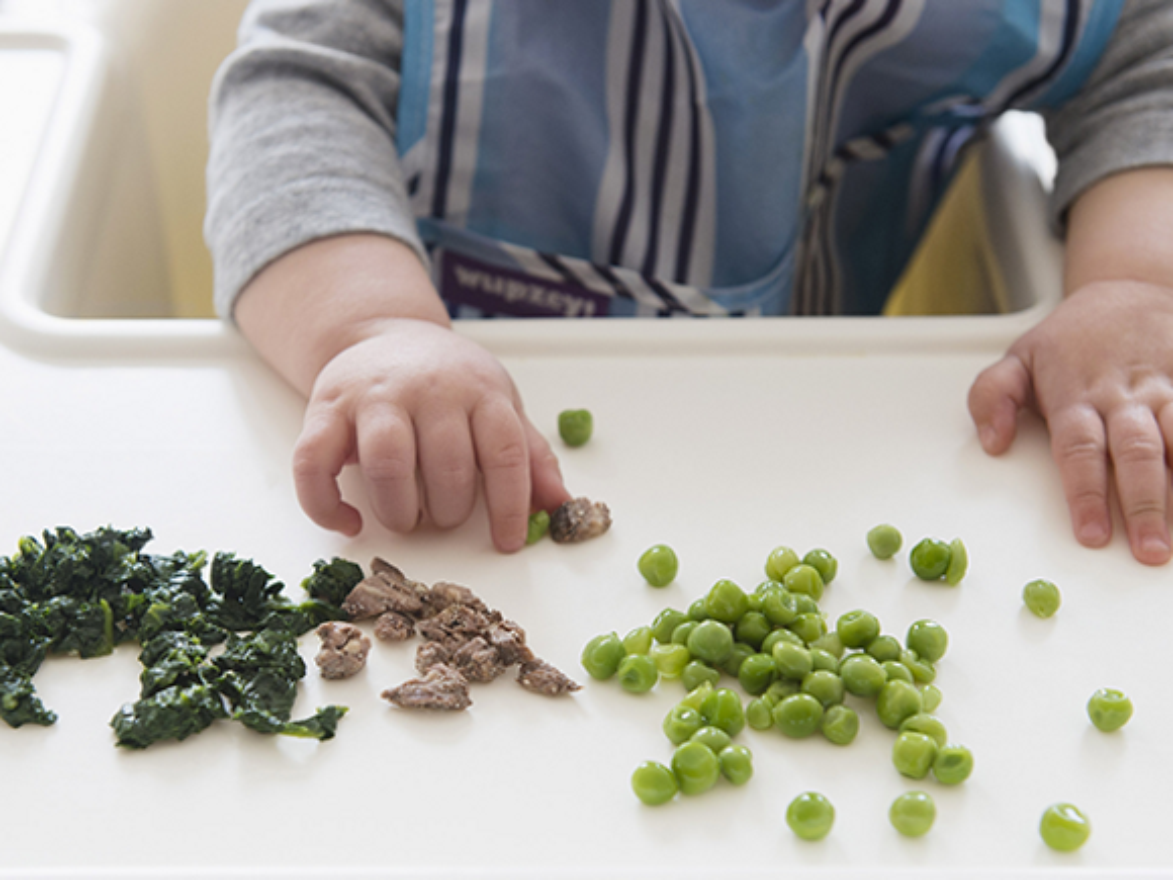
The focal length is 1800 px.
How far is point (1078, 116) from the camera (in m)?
0.503
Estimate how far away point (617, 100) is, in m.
0.505
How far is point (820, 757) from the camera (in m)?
0.333
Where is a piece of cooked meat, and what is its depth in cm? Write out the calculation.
Position in the image: (433, 690)
Edges: (383, 694), (468, 688)
Span in pixels = √((468 − 383)² + (694 − 688)²) = 85 px
Actual span ≈ 1.6 cm
Depth = focal length × actual span ÷ span in pixels = 1800 × 1.6 ÷ 85 = 33.9 cm
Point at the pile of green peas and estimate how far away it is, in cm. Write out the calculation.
Position in the image: (777, 676)
Edges: (583, 664), (939, 692)
Span in pixels = √((939 − 583)² + (692 − 664)²) = 357 px
Actual span ≈ 6.9 cm
Depth = focal length × actual span ÷ span in pixels = 1800 × 6.9 ÷ 357 = 34.8 cm
